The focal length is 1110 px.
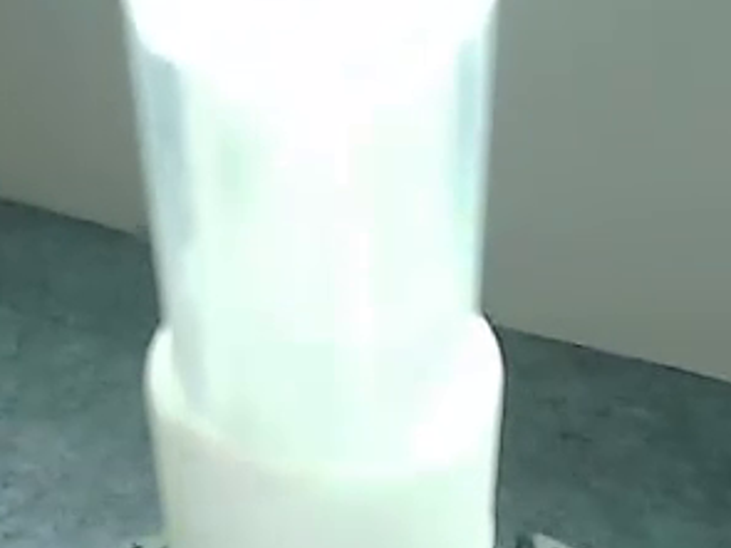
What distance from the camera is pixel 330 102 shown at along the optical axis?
6.8cm

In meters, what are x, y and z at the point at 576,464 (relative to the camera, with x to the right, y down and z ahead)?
(0.085, 0.077, 0.449)

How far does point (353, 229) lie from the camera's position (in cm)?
7.1

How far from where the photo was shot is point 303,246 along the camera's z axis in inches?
2.81

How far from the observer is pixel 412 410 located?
7.7 cm

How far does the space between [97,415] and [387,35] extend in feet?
1.384

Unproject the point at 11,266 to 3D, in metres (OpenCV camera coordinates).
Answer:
(-0.183, -0.004, 0.573)

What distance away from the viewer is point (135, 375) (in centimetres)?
49.4

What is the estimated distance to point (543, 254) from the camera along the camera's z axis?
0.510m

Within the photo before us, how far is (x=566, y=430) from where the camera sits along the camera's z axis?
468mm

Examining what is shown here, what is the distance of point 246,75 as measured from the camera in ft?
0.219

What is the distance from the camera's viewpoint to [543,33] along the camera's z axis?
0.464 meters

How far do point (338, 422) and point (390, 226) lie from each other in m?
0.014

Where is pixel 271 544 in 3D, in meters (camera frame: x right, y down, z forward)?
(-0.007, 0.020, 0.082)

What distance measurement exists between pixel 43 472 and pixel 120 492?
0.034 meters

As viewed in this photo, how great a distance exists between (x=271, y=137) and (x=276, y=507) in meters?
0.028

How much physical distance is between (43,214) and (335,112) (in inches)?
22.93
